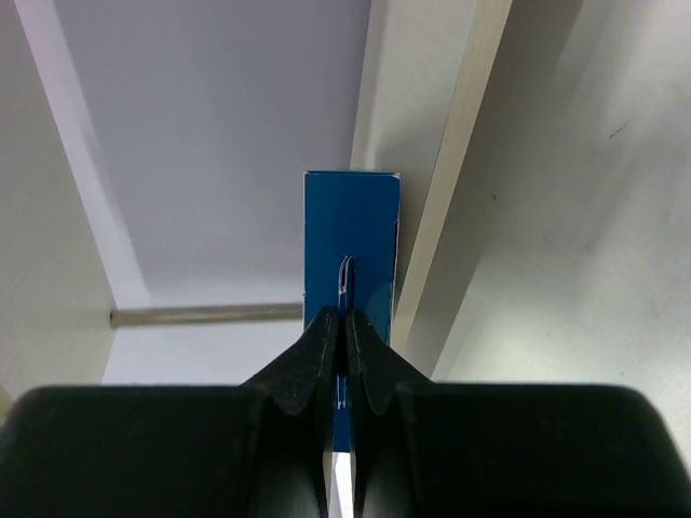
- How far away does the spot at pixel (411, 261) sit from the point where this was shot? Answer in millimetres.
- Somewhere near 271 millimetres.
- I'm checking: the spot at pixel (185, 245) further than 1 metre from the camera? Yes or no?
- No.
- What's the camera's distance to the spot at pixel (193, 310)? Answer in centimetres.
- Maybe 51.7 centimetres.
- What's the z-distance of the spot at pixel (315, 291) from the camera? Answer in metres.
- Depth: 0.154 metres.
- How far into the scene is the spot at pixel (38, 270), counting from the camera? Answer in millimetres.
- Maybe 338 millimetres.
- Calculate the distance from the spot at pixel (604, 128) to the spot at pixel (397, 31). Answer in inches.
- My estimate is 6.3 inches.
